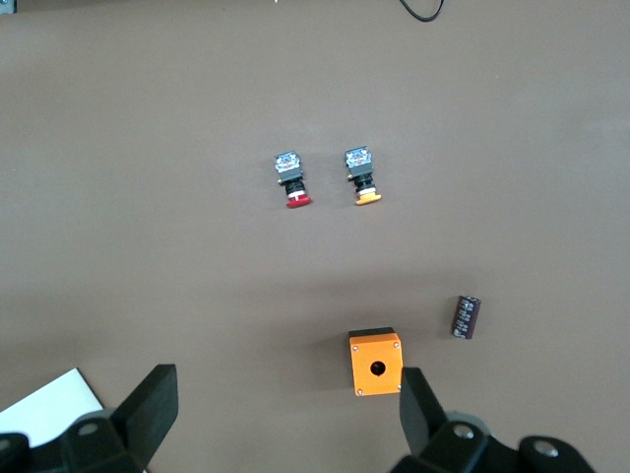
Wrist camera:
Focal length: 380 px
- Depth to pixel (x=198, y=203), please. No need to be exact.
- I'd say 0.60 metres.
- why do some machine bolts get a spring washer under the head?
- It's meant to help keep the bolt from loosening under vibration.
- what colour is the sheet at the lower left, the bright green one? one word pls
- White
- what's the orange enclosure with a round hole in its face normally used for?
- Housing a push button or switch
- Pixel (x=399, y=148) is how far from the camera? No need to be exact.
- It's roughly 0.58 metres from the lens.
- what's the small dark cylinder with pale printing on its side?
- It looks like an electrolytic capacitor.
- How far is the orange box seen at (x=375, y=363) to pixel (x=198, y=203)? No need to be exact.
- ~0.36 metres
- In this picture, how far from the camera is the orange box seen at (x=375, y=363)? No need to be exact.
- That's 0.56 metres.
